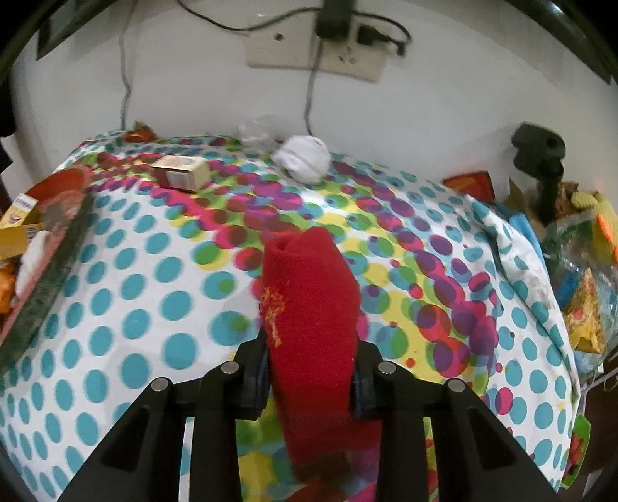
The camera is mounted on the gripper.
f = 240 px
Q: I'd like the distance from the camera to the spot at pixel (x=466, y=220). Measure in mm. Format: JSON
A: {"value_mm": 242}
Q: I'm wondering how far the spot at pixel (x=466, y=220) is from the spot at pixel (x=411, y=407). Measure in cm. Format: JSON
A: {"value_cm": 26.4}
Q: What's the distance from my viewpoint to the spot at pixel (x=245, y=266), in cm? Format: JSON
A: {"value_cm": 16.8}
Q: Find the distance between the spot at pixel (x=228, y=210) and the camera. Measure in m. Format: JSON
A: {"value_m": 0.205}
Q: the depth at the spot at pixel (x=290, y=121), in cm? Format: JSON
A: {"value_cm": 28.1}
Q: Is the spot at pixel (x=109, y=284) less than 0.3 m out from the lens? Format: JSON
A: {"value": true}
